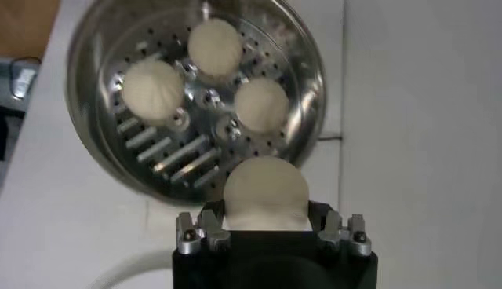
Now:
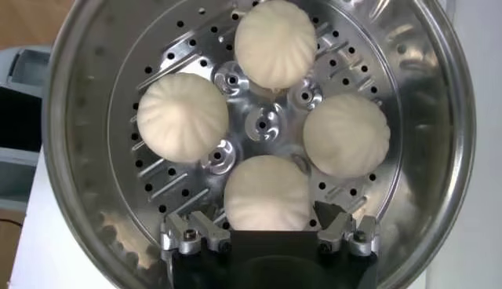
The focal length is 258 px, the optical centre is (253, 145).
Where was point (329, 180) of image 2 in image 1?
[253, 135]
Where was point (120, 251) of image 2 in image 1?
[110, 163]
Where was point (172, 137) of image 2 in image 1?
[146, 96]
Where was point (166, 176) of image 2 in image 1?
[139, 130]
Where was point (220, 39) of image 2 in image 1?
[179, 42]
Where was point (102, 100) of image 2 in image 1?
[94, 76]
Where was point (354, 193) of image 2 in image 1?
[269, 144]
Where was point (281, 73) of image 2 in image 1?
[218, 63]
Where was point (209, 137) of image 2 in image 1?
[171, 99]
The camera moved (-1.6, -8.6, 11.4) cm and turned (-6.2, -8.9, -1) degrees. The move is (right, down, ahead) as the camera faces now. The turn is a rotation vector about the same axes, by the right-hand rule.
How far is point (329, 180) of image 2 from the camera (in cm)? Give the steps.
Same point in image 1: (253, 135)
Lens distortion: small
Corrected for the turn = (253, 135) rotated by (6.2, 8.9, 1) degrees = (294, 107)
Parallax in y = 107 − 180 = -73 px
Pixels from centre = 107 − 145 = -38 px
Depth = (focal length × move down − pixels from centre × move ahead) ÷ parallax = (258 × (-8.6) − (-38) × 11.4) ÷ (-73) = (-2218.8 − (-433.2)) ÷ (-73) = -1785.6 ÷ (-73) = 24.5 cm
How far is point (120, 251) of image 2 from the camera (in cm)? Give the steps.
Same point in image 1: (110, 163)
Lens distortion: small
Corrected for the turn = (110, 163) rotated by (6.2, 8.9, 1) degrees = (159, 133)
Parallax in y = 133 − 251 = -118 px
Pixels from centre = 133 − 145 = -12 px
Depth = (focal length × move down − pixels from centre × move ahead) ÷ parallax = (258 × (-8.6) − (-12) × 11.4) ÷ (-118) = (-2218.8 − (-136.8)) ÷ (-118) = -2082 ÷ (-118) = 17.6 cm
